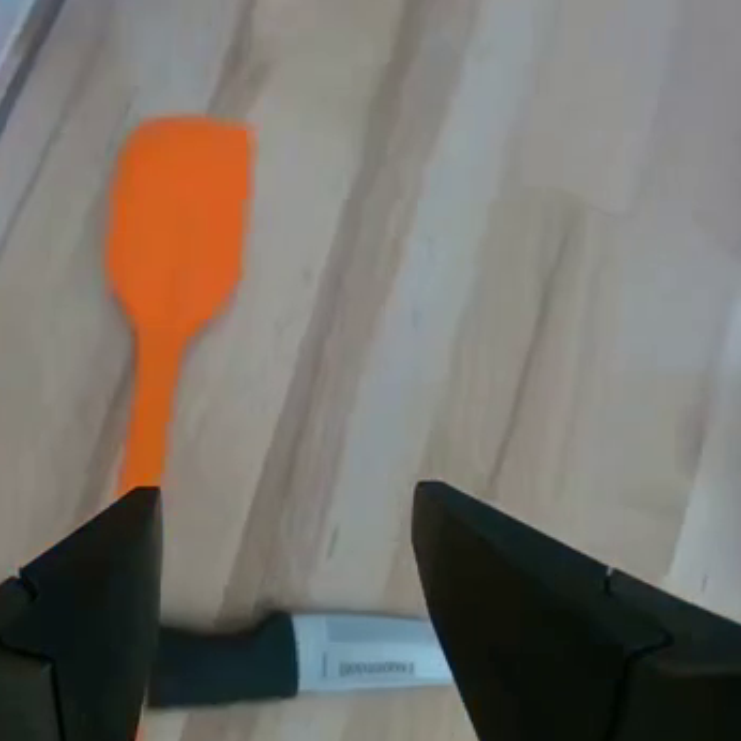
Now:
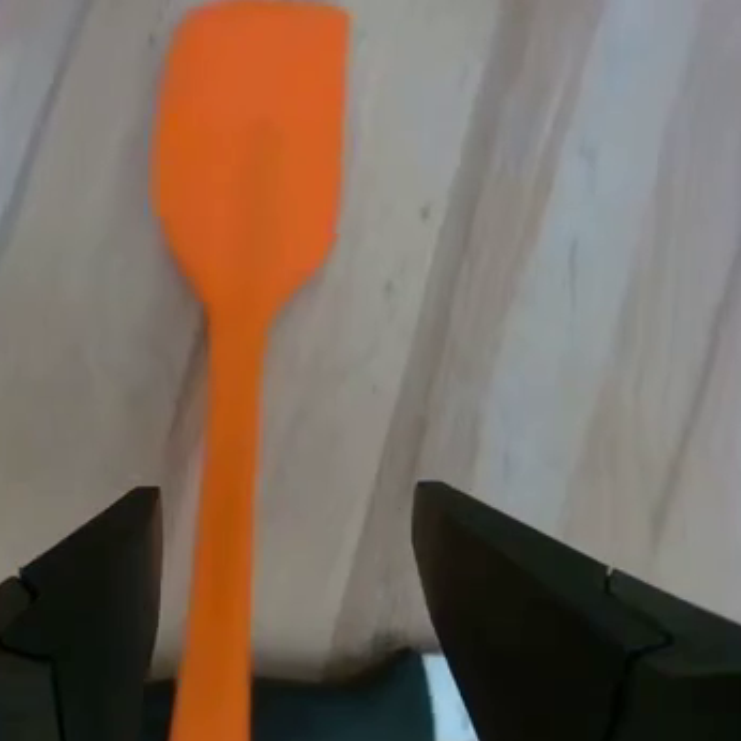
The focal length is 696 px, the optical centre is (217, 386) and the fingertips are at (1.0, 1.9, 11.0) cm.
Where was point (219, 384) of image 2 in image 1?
[140, 389]
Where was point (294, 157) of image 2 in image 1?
[207, 228]
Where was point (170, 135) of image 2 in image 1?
[117, 209]
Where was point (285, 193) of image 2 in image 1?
[199, 253]
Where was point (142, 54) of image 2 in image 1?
[103, 151]
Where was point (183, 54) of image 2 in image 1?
[134, 153]
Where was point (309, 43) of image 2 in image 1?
[221, 150]
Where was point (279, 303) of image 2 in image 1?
[190, 331]
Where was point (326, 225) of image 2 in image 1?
[229, 277]
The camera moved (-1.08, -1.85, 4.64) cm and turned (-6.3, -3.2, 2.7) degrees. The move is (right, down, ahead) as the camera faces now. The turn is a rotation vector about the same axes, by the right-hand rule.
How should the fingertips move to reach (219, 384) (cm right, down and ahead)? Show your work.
In image 1: (140, 389)
Lens distortion: small
Corrected for the turn = (140, 389) rotated by (6.3, 3.2, -2.7) degrees = (177, 315)
Shift in y = 315 − 384 = -69 px
Pixels from centre = 315 − 386 = -71 px
Depth = (focal length × move down − pixels from centre × move ahead) / shift = (696 × (-1.85) − (-71) × 4.64) / (-69) = (-1287.6 − (-329.44)) / (-69) = -958.16 / (-69) = 13.9 cm
Right of the camera = (x − centre x) × depth / focal length = (219 − 217) × 13.9 / 696 = 0.0 cm
Down from the camera = (y − centre y) × depth / focal length = (384 − 386) × 13.9 / 696 = 0.0 cm
Offset = (right, down, depth) − fingertips = (0.0, 0.0, 13.9) − (1.0, 1.9, 11.0) = (-1.0, -1.9, 2.9) cm
Between the fingers? no
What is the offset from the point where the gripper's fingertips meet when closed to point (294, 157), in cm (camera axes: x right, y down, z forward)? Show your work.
In image 1: (207, 228)
Lens distortion: small
Corrected for the turn = (207, 228) rotated by (6.3, 3.2, -2.7) degrees = (237, 145)
Shift in x = 237 − 294 = -57 px
Pixels from centre = 237 − 217 = 20 px
Depth = (focal length × move right − pixels from centre × move ahead) / shift = (696 × (-1.08) − 20 × 4.64) / (-57) = (-751.68 − 92.8) / (-57) = -844.48 / (-57) = 14.8 cm
Right of the camera = (x − centre x) × depth / focal length = (294 − 217) × 14.8 / 696 = 1.6 cm
Down from the camera = (y − centre y) × depth / focal length = (157 − 386) × 14.8 / 696 = -4.9 cm
Offset = (right, down, depth) − fingertips = (1.6, -4.9, 14.8) − (1.0, 1.9, 11.0) = (0.6, -6.8, 3.8) cm
Between the fingers? no
